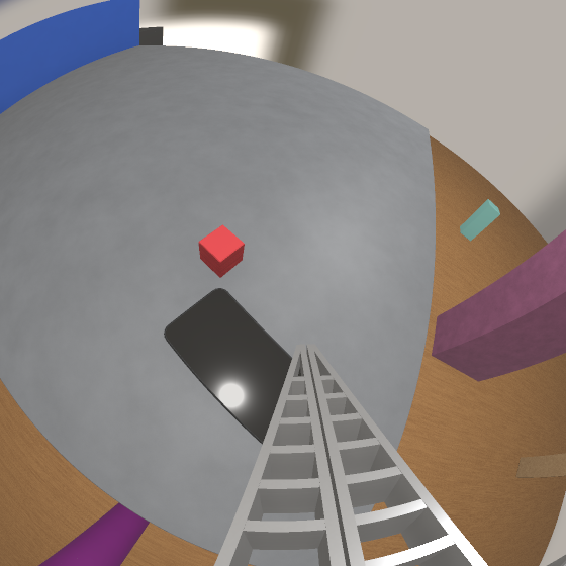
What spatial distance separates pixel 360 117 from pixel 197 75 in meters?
0.48

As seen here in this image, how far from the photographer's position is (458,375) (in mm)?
1276

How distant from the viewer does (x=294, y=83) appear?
1.950ft

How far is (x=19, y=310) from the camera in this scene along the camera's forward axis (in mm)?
176

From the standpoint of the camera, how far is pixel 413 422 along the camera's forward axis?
108.8 cm

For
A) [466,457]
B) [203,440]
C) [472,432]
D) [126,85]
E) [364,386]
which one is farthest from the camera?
[472,432]

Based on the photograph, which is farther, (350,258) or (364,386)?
(350,258)

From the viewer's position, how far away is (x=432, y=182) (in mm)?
472

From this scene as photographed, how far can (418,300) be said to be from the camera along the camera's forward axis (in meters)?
0.30

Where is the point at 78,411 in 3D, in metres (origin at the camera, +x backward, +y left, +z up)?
(-0.158, 0.193, -0.121)

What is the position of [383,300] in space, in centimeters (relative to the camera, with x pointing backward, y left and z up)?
(-28.7, -12.2, -2.1)

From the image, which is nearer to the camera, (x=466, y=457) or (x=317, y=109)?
(x=317, y=109)

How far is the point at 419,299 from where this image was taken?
0.30 meters

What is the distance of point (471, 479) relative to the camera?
3.087 feet

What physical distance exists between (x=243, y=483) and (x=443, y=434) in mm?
1514

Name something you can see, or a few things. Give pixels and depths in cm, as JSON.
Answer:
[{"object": "phone", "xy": [231, 358], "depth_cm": 21.3}, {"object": "cube", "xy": [221, 251], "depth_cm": 23.3}]

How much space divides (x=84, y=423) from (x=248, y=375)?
17.1 centimetres

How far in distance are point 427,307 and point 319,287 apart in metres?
0.16
